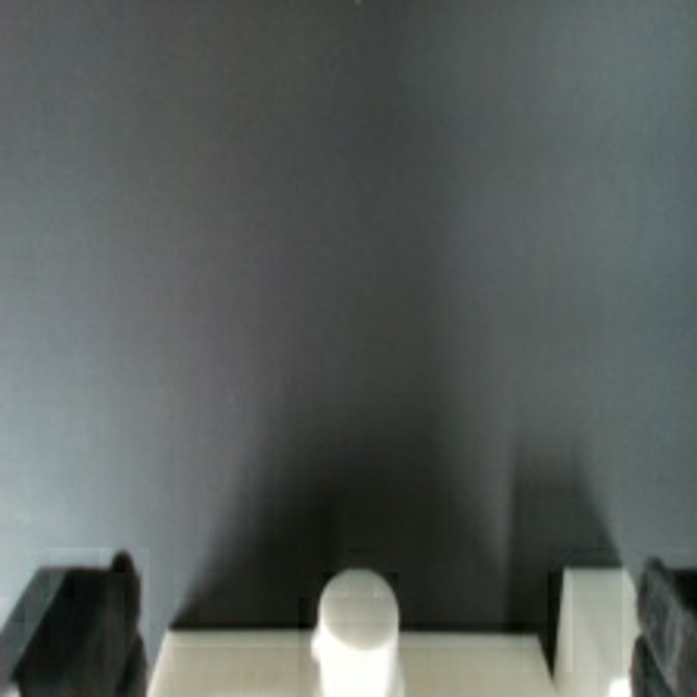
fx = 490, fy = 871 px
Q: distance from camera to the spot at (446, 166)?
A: That's 13.5 centimetres.
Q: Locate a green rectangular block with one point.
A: I can't find the green rectangular block in this picture.
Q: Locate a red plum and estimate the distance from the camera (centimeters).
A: This photo doesn't show any red plum.
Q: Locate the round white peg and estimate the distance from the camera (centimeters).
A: (356, 617), 12.1 centimetres
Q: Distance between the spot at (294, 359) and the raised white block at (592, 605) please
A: 9.7 centimetres or so.
